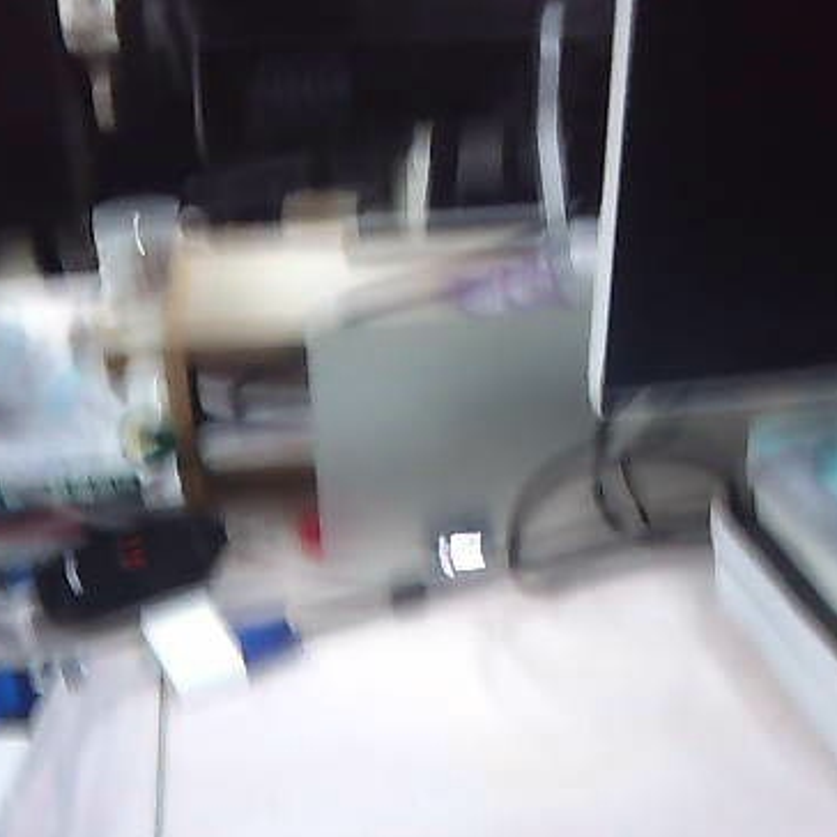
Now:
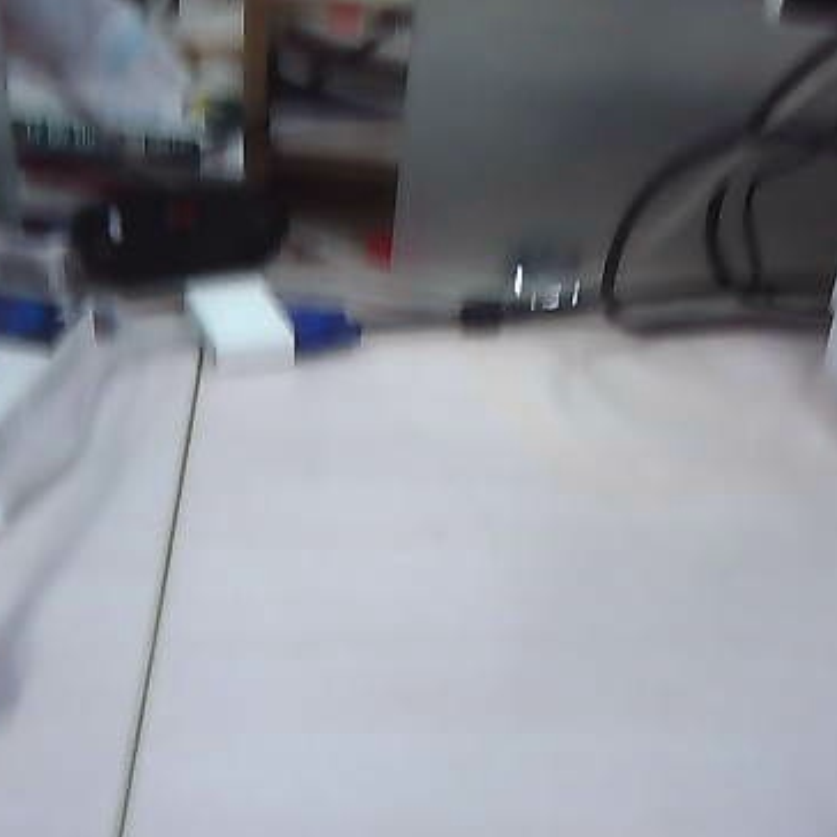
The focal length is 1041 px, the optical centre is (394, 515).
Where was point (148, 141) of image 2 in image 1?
[93, 484]
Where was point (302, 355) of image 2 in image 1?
[254, 671]
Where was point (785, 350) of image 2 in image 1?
[679, 588]
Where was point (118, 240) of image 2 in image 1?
[77, 590]
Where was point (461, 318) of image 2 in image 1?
[390, 601]
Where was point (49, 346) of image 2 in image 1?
[28, 724]
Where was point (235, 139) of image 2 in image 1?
[170, 466]
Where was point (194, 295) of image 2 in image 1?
[149, 627]
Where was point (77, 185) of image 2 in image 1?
[33, 532]
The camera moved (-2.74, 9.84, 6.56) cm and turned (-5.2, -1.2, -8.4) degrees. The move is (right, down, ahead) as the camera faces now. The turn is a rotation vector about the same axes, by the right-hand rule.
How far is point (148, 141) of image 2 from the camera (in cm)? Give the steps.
Match in image 1: (93, 484)
Lens distortion: small
Without the rotation = (93, 484) rotated by (5.2, 1.2, 8.4) degrees = (129, 347)
Shift in y = 347 - 141 = 206 px
Pixels from centre = 347 - 515 = -168 px
Depth = (focal length × move down - pixels from centre × move ahead) / shift = (1041 × 9.84 - (-168) × 6.56) / 206 = (10243.44 - (-1102.08)) / 206 = 11345.52 / 206 = 55.1 cm
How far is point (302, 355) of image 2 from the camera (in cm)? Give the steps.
Match in image 1: (254, 671)
Lens distortion: small
Without the rotation = (254, 671) rotated by (5.2, 1.2, 8.4) degrees = (263, 555)
Shift in y = 555 - 355 = 200 px
Pixels from centre = 555 - 515 = 40 px
Depth = (focal length × move down - pixels from centre × move ahead) / shift = (1041 × 9.84 - 40 × 6.56) / 200 = (10243.44 - 262.4) / 200 = 9981.04 / 200 = 49.9 cm
